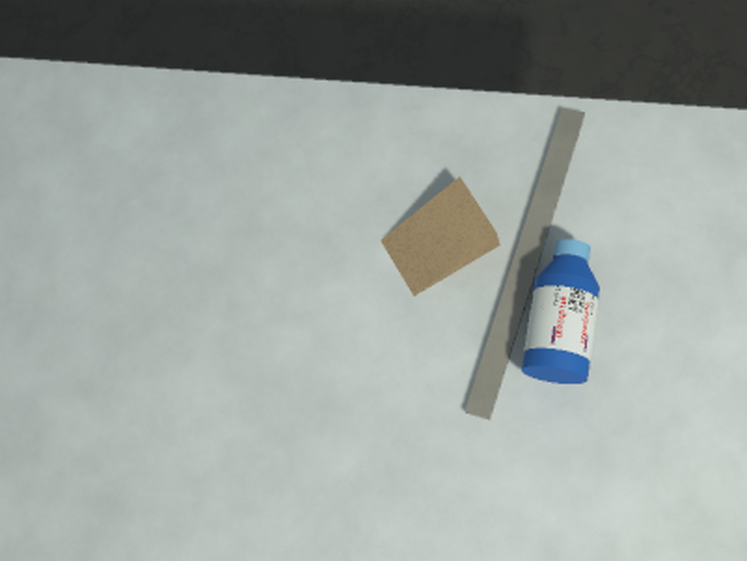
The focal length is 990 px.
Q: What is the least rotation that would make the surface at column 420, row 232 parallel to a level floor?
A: 19°
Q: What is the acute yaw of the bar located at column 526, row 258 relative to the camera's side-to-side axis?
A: 70°
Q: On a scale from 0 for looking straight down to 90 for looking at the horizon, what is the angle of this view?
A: 23°
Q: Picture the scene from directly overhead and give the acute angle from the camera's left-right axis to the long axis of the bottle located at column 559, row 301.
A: 79°
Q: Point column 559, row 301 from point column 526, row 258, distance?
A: 8 cm
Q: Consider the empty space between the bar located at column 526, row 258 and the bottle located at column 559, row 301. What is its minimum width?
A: 1 cm
